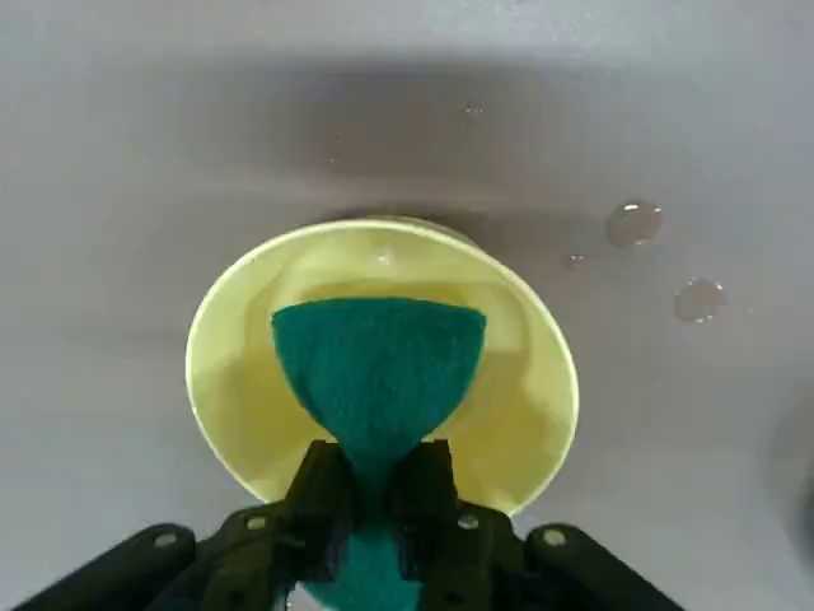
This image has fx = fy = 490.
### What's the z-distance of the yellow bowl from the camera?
169 millimetres

